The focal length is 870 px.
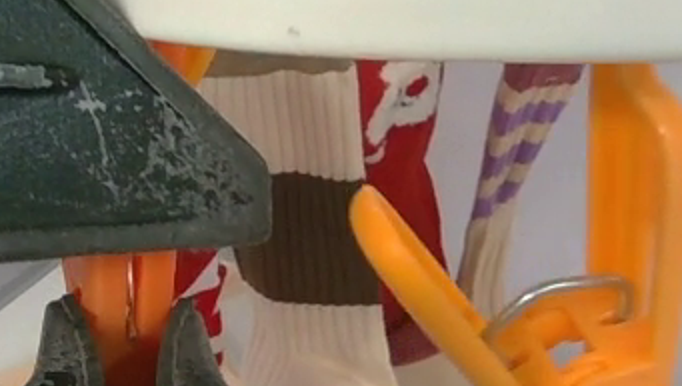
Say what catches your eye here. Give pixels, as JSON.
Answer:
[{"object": "bare metal wire spring", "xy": [551, 291]}]

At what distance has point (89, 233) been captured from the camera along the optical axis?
0.107 meters

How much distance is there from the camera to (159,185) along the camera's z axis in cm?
11.3

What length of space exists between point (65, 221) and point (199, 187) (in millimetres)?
20

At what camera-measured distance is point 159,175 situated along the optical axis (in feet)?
0.373

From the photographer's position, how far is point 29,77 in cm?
10.4

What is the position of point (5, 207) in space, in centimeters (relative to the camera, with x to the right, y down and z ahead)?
(-4.1, 0.2, 10.1)

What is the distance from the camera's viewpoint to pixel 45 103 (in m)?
0.105

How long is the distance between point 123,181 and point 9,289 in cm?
70.5

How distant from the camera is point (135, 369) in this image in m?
0.108

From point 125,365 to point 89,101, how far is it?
35 millimetres

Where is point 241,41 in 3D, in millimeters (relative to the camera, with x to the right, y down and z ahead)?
(-13, -19, 110)

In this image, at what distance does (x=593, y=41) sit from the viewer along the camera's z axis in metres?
0.093

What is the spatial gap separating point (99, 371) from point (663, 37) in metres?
0.073

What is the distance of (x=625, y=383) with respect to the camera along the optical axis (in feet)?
0.488
